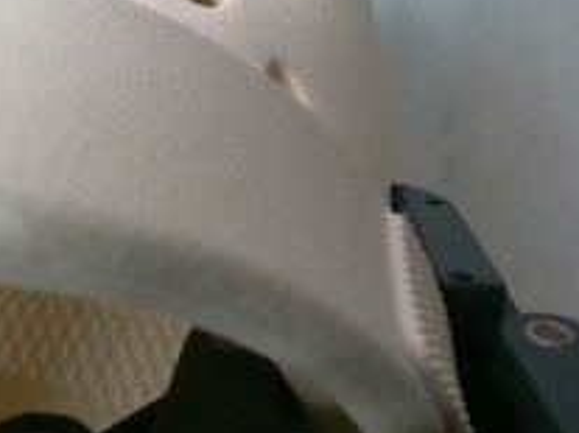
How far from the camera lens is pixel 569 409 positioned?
0.190 feet

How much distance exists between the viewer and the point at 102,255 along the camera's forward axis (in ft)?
0.162

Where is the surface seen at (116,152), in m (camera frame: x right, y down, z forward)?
(-0.015, -0.006, 0.052)

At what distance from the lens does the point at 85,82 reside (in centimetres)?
5.4

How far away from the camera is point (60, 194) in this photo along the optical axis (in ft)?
0.158

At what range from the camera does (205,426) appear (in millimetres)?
59

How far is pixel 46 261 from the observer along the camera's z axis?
0.048 m

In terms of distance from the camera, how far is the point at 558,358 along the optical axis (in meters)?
0.066

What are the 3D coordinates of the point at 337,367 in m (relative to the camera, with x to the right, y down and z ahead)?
(0.005, 0.015, 0.059)

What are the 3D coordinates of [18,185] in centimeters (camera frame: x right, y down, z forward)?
(-2.1, -0.2, 4.7)

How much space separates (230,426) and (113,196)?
0.083 ft

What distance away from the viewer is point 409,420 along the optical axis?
0.063m

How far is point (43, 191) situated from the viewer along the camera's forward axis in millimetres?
48
